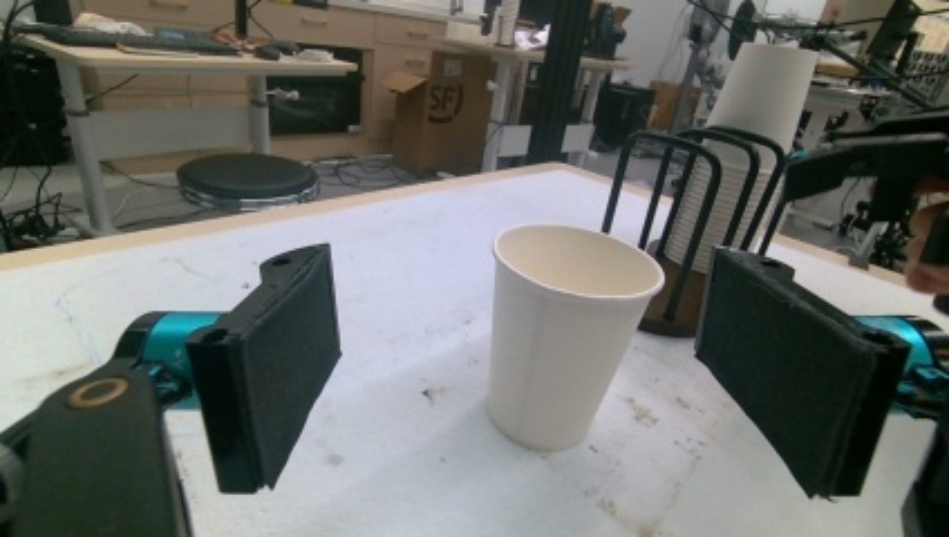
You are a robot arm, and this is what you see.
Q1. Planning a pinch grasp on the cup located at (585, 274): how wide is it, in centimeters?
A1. Somewhere near 5.8 centimeters.

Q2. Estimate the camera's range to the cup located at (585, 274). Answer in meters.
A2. Close to 0.240 meters.

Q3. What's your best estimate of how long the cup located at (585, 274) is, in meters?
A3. I'd guess 0.105 meters.

